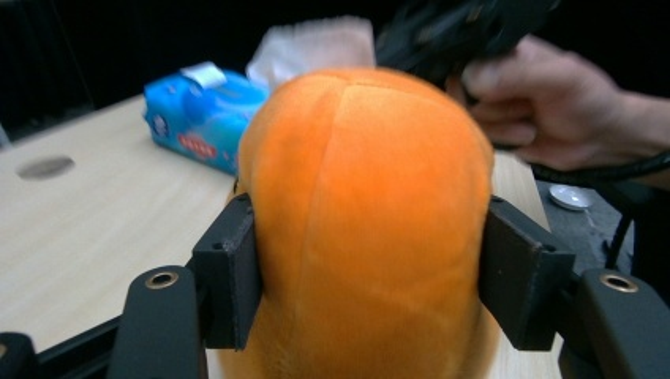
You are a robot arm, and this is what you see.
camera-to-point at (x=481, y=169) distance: 3.3 inches
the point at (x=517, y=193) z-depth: 14.1 inches
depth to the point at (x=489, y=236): 3.3 inches
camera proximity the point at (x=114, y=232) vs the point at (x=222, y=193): the point at (x=114, y=232)
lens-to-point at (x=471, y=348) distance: 3.4 inches
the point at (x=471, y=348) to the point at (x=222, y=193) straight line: 11.5 inches
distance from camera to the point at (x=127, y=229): 11.4 inches
